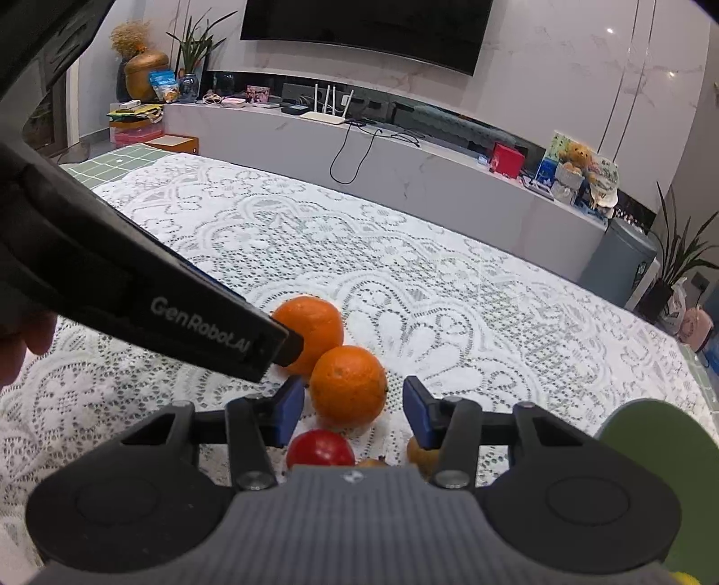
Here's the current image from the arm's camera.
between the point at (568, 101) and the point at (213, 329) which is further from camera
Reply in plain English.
The point at (568, 101) is farther.
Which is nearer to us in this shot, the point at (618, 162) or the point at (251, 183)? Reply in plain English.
The point at (251, 183) is closer.
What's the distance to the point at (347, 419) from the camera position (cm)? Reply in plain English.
Maybe 16.0 cm.
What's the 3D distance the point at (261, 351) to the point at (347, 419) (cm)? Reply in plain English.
My estimate is 8.3 cm.
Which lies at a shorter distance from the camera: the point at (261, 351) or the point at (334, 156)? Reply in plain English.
The point at (261, 351) sits closer.
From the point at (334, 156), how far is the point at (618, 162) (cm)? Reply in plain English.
Roughly 140.4 cm.
